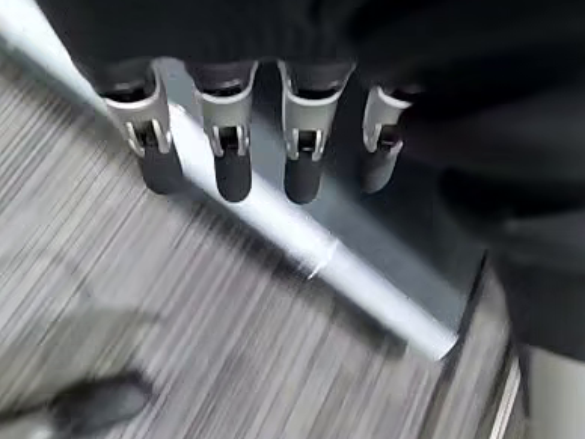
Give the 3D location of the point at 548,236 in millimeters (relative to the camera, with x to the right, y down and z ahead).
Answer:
(32, 2, 59)

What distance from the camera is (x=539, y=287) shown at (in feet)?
0.201

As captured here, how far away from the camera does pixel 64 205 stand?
23.86 inches

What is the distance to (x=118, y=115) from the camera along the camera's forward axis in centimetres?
13.1

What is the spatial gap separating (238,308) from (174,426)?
18.3cm

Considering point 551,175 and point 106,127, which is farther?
point 106,127

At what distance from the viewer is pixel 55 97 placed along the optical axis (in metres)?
0.633

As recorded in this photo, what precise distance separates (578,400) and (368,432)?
2.406 feet

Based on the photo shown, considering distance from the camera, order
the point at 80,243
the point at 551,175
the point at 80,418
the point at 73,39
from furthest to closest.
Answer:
the point at 80,243 > the point at 80,418 > the point at 73,39 > the point at 551,175

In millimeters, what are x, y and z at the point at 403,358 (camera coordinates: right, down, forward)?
(190, 238, 782)

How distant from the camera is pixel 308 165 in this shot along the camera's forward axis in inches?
6.31

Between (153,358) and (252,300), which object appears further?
(252,300)

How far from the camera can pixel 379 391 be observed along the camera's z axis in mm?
746

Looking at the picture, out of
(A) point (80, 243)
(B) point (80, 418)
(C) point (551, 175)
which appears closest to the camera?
(C) point (551, 175)

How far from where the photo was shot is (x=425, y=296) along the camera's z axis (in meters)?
0.623

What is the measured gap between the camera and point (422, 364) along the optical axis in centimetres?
79.7

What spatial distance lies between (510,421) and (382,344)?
1.081 feet

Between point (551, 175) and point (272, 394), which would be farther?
point (272, 394)

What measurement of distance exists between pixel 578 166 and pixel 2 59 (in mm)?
704

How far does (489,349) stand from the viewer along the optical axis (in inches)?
34.29

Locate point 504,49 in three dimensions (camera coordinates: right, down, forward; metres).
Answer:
(0.023, -0.018, 0.056)

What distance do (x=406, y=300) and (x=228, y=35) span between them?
1.850 ft
